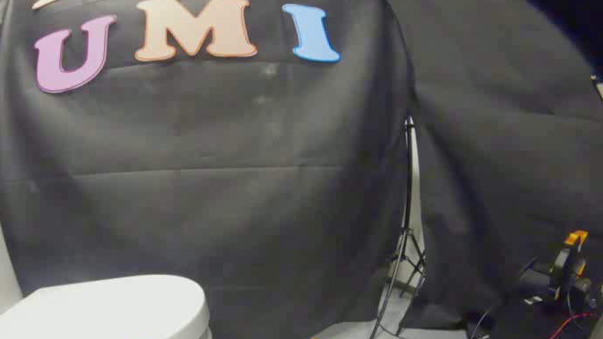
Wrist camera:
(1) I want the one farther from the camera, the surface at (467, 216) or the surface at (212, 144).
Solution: The surface at (467, 216).
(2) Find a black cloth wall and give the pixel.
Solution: (205, 175)
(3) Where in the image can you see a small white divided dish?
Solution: Not in frame.
